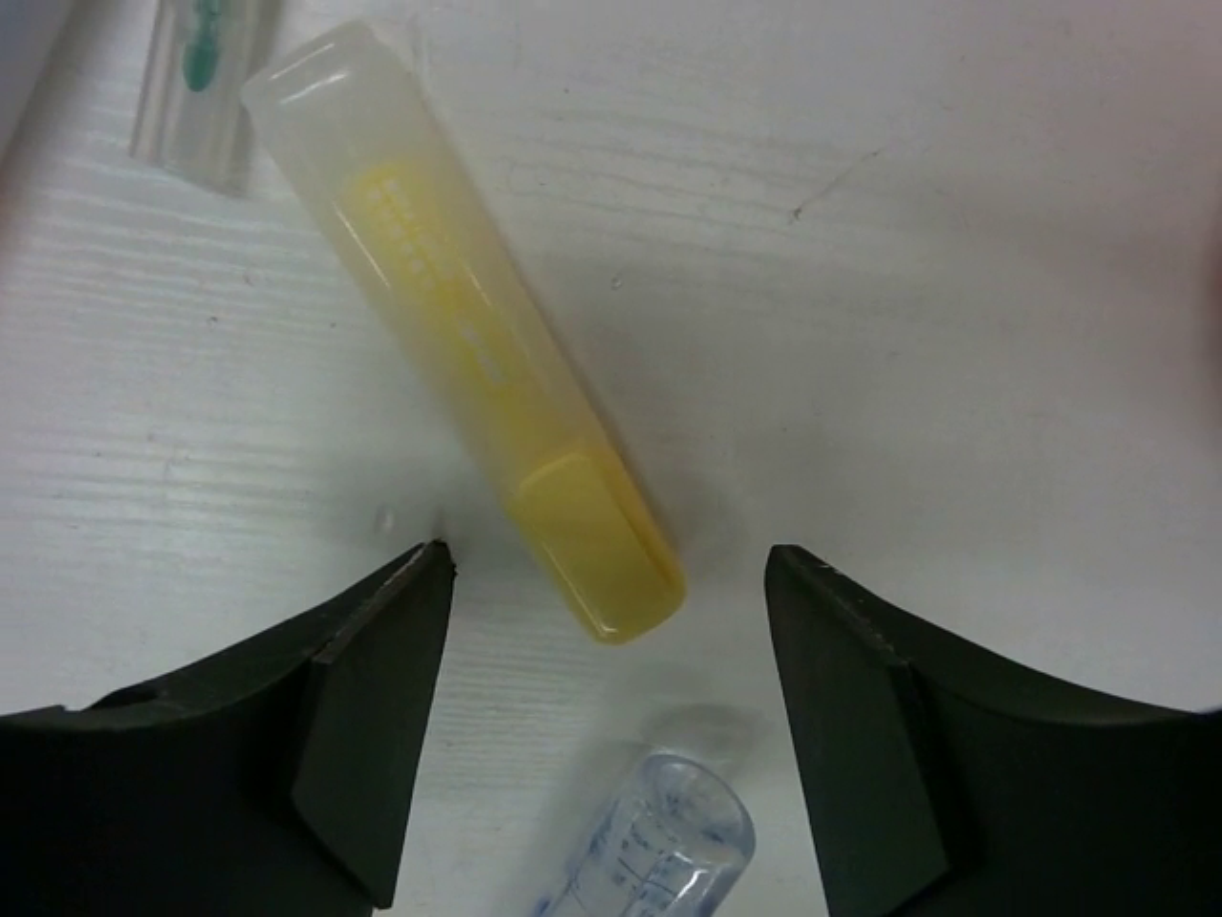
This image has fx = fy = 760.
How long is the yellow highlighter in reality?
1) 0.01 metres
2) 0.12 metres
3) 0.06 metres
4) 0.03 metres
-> 2
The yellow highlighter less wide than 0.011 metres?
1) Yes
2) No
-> 2
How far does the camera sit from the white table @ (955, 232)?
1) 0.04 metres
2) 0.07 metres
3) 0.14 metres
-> 3
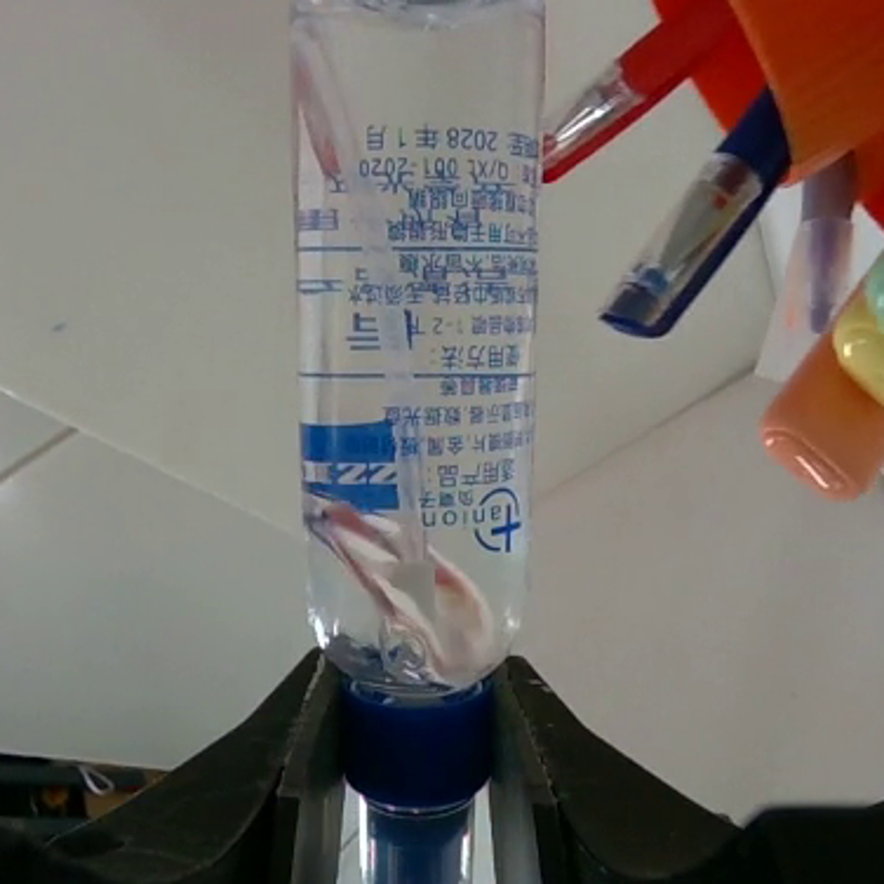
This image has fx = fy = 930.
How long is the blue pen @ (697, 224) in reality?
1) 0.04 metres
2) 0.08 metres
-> 1
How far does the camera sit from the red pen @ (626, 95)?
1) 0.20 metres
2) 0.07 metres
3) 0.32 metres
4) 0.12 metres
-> 1
